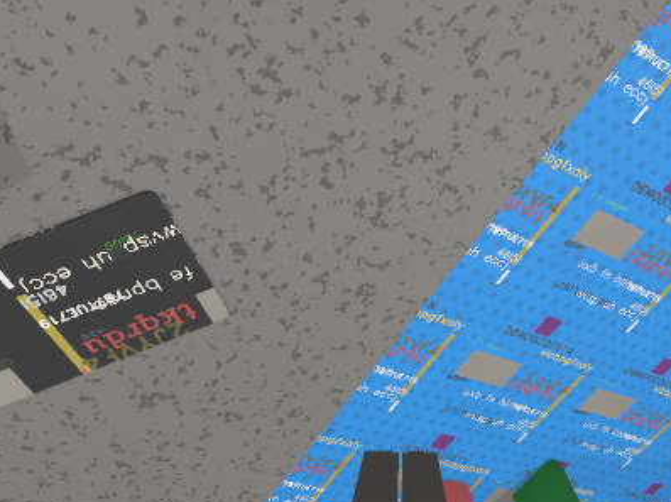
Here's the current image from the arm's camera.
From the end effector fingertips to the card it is 14 cm.
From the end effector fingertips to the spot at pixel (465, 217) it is 14 cm.
